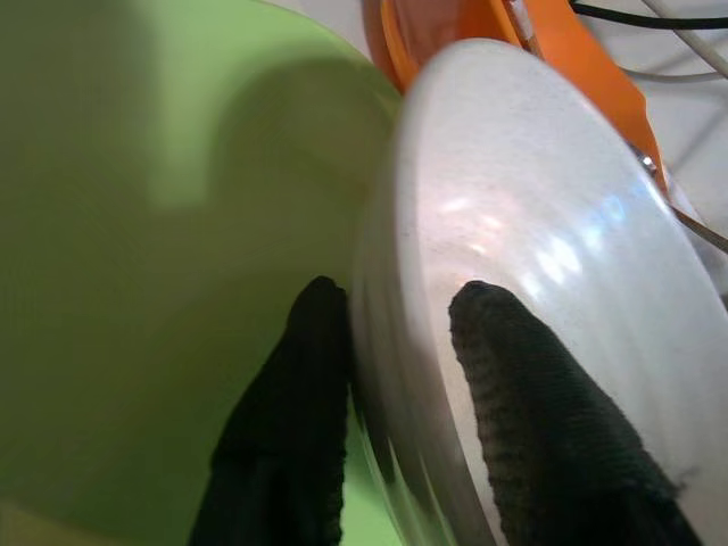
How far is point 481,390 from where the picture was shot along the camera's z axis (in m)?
0.075

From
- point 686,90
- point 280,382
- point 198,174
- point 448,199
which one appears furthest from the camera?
point 686,90

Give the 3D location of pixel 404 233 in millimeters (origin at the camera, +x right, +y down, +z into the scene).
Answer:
(6, -8, 76)

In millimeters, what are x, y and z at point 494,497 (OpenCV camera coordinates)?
(19, 32, 69)

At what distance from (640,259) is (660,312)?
22mm

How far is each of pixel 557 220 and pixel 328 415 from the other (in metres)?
0.135

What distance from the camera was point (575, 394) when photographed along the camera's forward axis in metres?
0.063

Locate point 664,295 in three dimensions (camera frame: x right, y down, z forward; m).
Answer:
(0.114, 0.005, 0.175)

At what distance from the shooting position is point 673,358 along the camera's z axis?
6.89 inches

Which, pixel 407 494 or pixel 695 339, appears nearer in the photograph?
pixel 407 494

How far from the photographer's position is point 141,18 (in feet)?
0.427

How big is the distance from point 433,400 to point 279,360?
0.024 meters

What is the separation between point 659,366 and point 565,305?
0.043 meters

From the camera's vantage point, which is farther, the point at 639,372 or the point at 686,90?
the point at 686,90

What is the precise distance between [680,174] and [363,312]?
47.2 centimetres

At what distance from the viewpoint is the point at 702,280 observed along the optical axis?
170mm

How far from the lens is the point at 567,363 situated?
6.9 centimetres

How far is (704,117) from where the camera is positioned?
391mm

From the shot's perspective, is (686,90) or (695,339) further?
(686,90)

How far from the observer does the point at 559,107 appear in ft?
0.473

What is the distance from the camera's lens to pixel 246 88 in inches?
5.68

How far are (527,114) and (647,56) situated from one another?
12.47 inches

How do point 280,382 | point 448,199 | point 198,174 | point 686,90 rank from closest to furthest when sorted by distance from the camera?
point 280,382 < point 198,174 < point 448,199 < point 686,90
